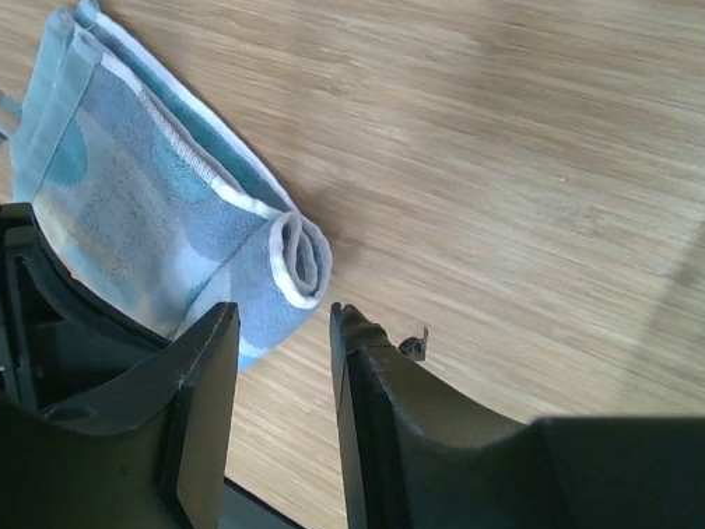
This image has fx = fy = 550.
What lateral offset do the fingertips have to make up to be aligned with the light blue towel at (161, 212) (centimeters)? left: 6.4
